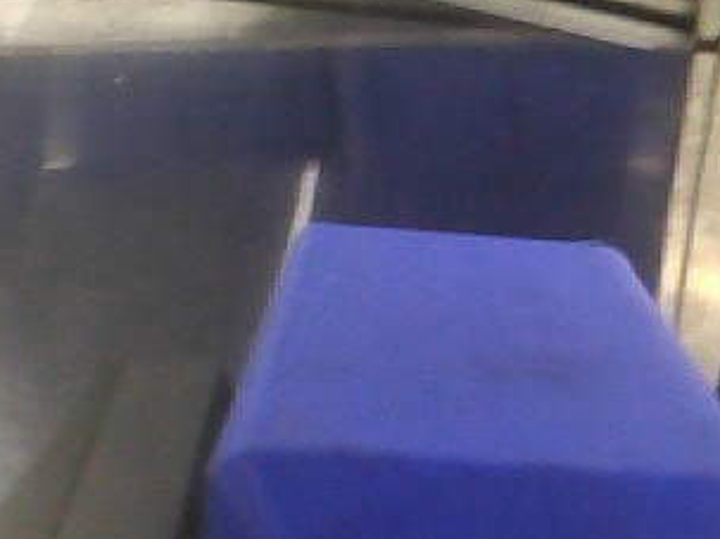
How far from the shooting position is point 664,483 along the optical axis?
0.270ft

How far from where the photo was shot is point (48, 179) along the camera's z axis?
0.57 m

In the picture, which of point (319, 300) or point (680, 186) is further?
point (680, 186)

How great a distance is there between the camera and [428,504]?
0.270ft

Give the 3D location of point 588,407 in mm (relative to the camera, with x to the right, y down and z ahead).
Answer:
(18, 11, 92)

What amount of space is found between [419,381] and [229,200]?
1.528ft

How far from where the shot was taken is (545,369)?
9.8cm

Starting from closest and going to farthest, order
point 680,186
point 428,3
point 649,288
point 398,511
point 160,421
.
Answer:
point 398,511
point 160,421
point 649,288
point 680,186
point 428,3

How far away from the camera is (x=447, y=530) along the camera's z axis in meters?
0.08

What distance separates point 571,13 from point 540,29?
0.02m

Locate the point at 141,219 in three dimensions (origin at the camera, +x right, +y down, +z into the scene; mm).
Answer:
(-98, -23, 543)

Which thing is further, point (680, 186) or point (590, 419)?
point (680, 186)

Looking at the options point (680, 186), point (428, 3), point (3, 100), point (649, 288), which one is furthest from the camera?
point (428, 3)

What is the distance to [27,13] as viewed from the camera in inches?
28.23

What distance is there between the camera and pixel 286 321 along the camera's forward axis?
10.6 cm

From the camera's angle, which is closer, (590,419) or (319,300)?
(590,419)

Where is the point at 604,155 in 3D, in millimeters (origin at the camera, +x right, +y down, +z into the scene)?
(123, -56, 578)

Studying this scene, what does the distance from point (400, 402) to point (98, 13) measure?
666mm

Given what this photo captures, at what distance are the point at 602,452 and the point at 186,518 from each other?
0.03m

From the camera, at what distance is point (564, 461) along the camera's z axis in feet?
0.27

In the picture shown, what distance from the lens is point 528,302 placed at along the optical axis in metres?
0.11

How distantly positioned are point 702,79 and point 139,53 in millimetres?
320
